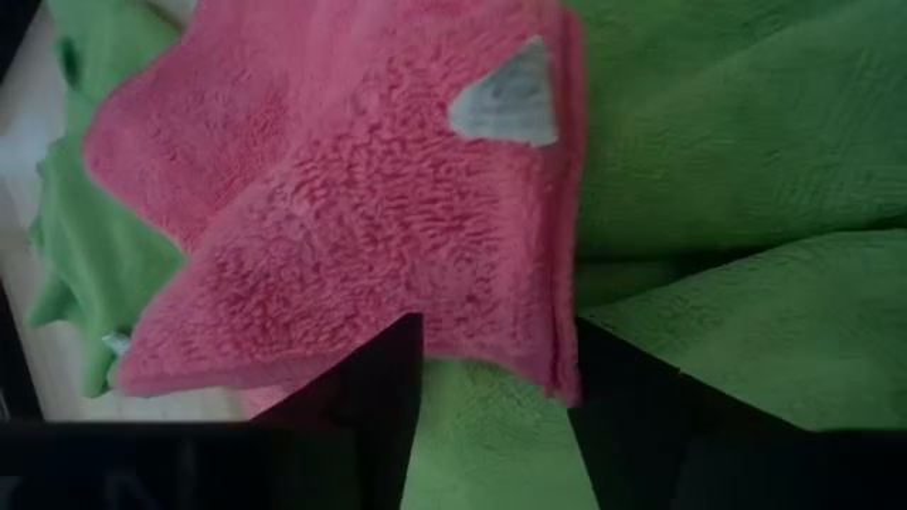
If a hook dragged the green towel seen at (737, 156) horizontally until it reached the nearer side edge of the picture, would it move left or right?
right
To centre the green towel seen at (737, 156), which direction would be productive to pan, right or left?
right
